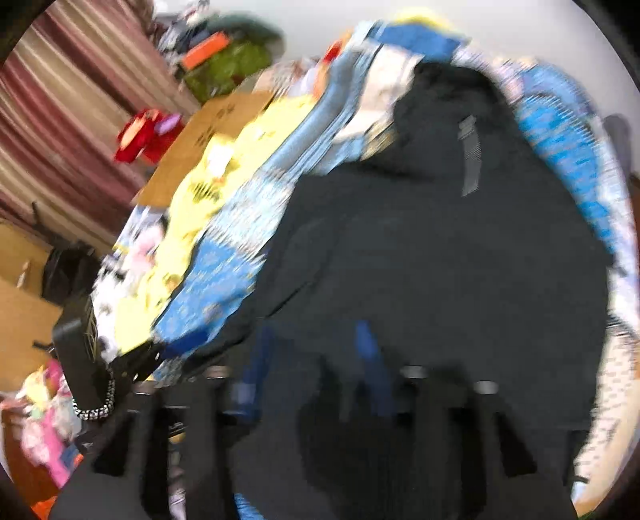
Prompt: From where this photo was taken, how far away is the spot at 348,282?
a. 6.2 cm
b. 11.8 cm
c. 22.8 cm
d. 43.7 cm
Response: c

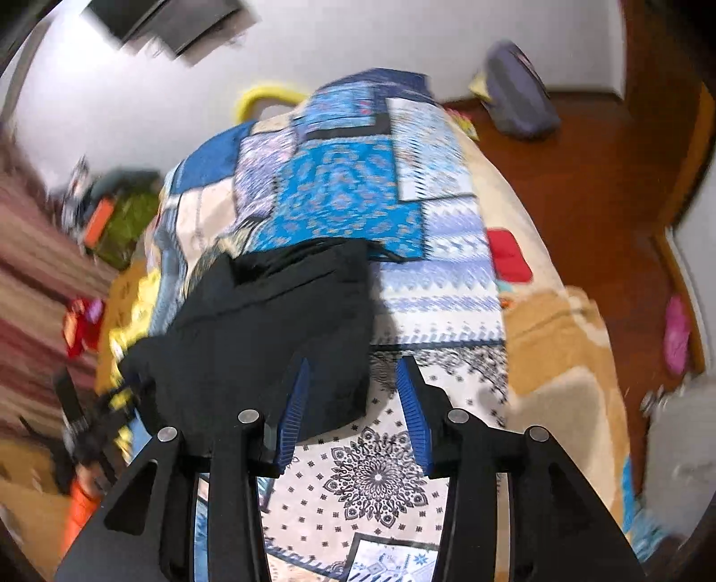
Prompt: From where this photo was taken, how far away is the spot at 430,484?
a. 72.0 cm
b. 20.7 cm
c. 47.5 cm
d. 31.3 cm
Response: b

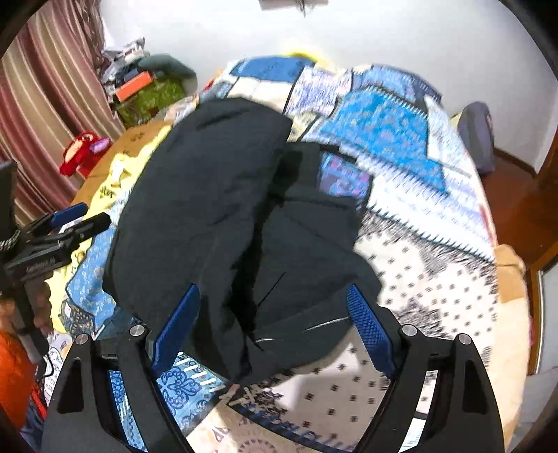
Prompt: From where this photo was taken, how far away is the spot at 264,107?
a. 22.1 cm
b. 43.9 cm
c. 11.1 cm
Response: a

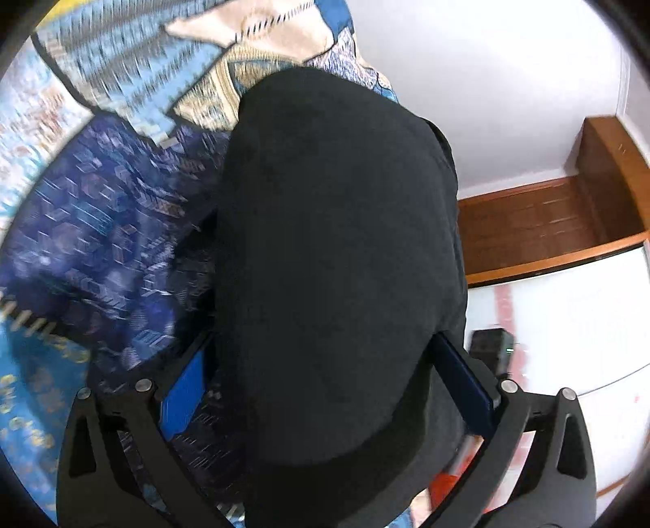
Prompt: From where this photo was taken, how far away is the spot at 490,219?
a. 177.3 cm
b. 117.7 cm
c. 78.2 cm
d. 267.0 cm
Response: a

